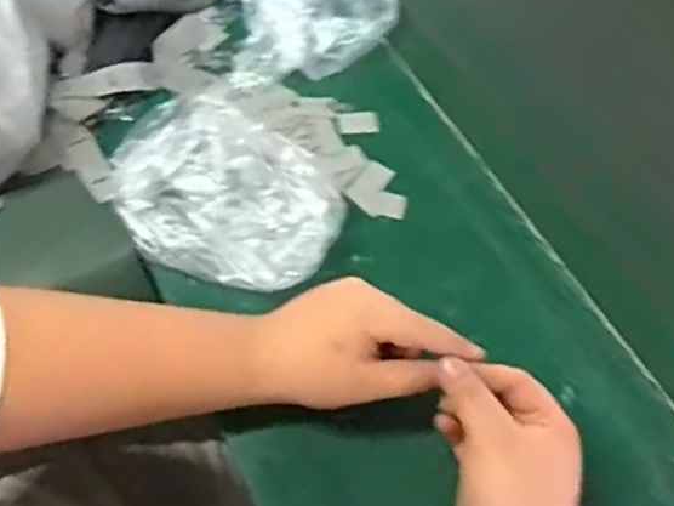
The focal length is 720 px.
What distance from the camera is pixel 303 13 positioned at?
628mm

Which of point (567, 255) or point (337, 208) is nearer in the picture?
point (337, 208)

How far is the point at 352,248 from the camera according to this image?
0.566 meters

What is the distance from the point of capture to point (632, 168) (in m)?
1.415

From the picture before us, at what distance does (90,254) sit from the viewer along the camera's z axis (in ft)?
1.764

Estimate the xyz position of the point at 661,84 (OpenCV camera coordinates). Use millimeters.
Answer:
(588, -310, 1361)

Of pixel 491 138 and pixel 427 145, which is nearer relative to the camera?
pixel 427 145

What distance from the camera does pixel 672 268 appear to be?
1.390 m

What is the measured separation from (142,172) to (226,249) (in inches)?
3.77

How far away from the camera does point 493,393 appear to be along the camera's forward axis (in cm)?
45.7

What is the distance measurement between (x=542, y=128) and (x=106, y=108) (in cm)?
108.3

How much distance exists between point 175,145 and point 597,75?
1083 millimetres

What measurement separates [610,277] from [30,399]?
1.250m

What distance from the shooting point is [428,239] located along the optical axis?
57.8cm

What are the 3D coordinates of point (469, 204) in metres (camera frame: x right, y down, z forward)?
(0.106, -0.040, 0.595)

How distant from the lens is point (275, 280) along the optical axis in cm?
51.6

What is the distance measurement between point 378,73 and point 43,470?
46.2cm

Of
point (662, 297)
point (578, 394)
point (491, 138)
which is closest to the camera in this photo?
point (578, 394)

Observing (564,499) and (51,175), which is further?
(51,175)

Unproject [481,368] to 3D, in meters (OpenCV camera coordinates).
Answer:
(0.088, 0.070, 0.462)

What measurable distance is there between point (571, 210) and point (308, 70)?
97.0 centimetres

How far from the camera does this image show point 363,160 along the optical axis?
612 mm

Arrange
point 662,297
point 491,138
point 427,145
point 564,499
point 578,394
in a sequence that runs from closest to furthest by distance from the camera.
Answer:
point 564,499 → point 578,394 → point 427,145 → point 662,297 → point 491,138
